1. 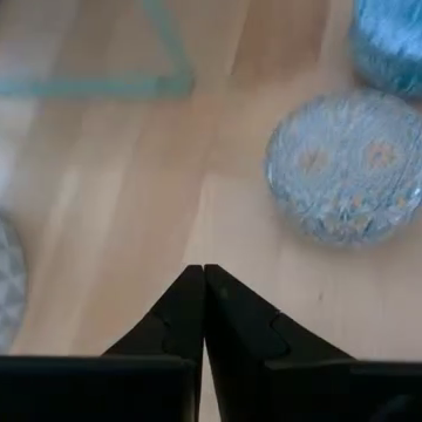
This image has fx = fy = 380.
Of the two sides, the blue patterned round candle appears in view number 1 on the right.
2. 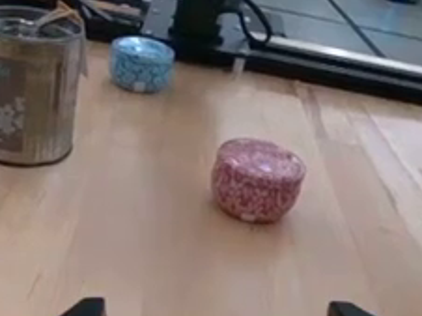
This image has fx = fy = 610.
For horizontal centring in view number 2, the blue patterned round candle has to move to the right.
